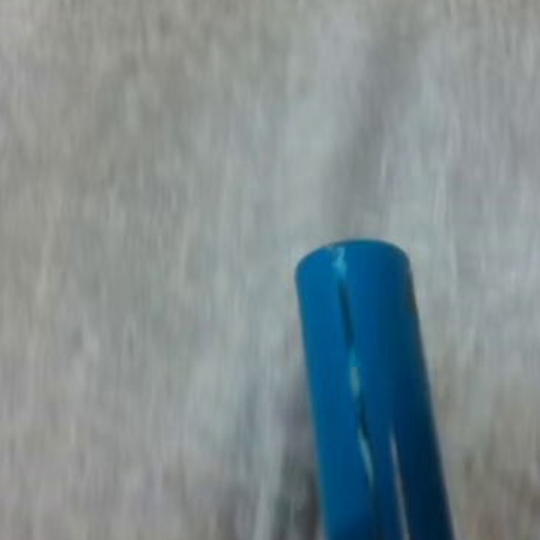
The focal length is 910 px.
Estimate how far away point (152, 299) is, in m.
0.18
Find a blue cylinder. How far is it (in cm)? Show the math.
Location: (387, 518)
Edges: (320, 482), (439, 462)
Apparent size = √((439 − 320)² + (482 − 462)²) = 121 px
Physical size ≈ 1.5 cm
Distance from the camera = focal length × physical size ÷ apparent size = 910 × 1.5 ÷ 121 = 11.3 cm
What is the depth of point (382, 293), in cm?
11.1
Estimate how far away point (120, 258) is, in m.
0.19
